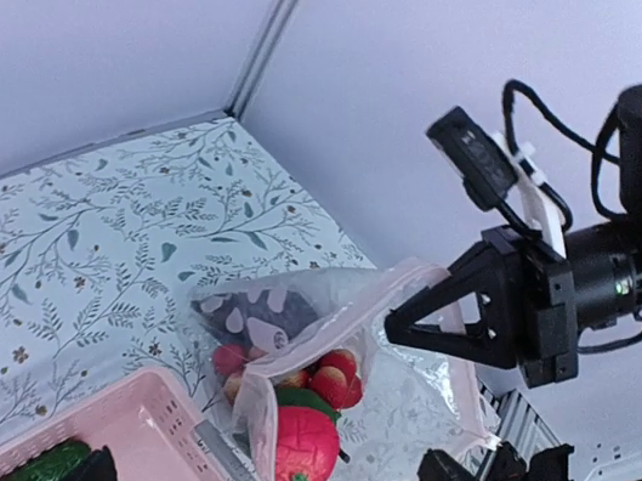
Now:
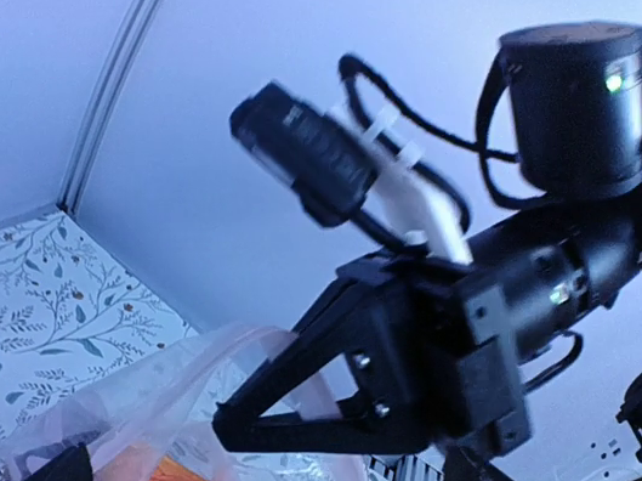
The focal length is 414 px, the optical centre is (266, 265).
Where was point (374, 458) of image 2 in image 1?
[484, 386]
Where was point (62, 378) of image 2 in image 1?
[230, 263]
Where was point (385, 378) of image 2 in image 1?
moved
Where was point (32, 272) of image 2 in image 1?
[204, 169]
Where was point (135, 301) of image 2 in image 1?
[297, 204]
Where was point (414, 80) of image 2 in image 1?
[573, 37]
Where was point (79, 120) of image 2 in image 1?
[253, 36]
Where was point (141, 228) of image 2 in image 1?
[306, 139]
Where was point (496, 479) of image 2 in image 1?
on the gripper
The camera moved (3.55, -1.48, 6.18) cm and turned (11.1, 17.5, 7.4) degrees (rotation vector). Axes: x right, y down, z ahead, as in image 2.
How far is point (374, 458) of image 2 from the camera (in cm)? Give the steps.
Same point in image 1: (484, 386)
Lens distortion: too large to triangulate
Depth ≈ 60.3 cm
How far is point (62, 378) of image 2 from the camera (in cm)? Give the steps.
Same point in image 1: (230, 263)
Lens distortion: too large to triangulate
Depth ≈ 41.9 cm
